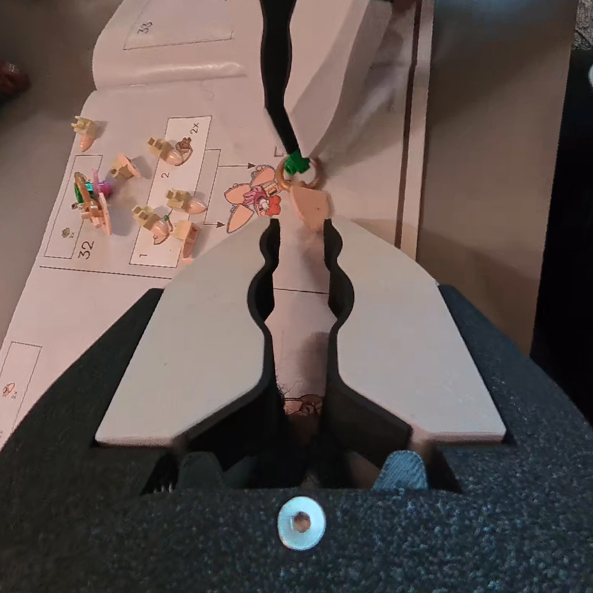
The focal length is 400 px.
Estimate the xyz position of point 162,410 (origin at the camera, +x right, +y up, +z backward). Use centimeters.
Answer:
(-2.3, -1.9, -7.1)

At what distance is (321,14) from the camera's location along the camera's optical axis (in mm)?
101

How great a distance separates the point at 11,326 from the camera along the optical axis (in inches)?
7.37

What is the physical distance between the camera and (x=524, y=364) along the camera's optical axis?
7.6cm

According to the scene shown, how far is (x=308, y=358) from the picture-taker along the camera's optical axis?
0.472ft

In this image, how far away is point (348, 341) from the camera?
82 mm

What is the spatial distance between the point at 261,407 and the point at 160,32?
0.21 meters

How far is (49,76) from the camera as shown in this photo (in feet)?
0.73

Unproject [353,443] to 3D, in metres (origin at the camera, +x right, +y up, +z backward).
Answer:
(0.011, -0.027, -0.078)

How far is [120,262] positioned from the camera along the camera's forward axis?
177 millimetres

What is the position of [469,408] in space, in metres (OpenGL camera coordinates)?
(0.029, -0.018, -0.070)

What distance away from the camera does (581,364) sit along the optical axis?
0.21m

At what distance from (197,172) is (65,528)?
147 mm

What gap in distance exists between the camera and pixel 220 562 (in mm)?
51
